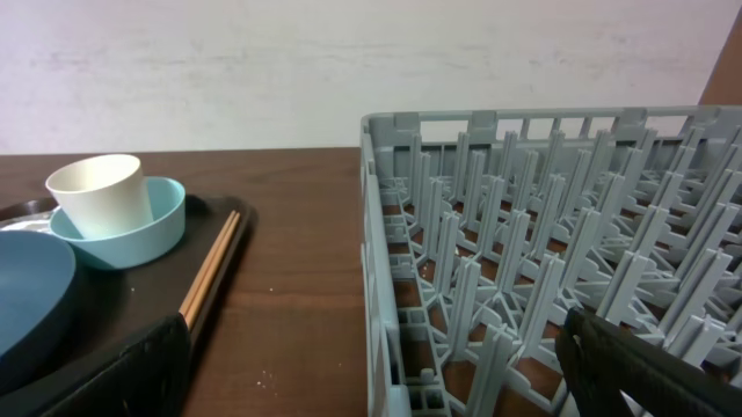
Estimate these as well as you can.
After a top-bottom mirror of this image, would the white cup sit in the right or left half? Left.
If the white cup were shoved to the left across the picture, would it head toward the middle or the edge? The edge.
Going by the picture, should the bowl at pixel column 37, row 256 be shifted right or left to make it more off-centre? Left.
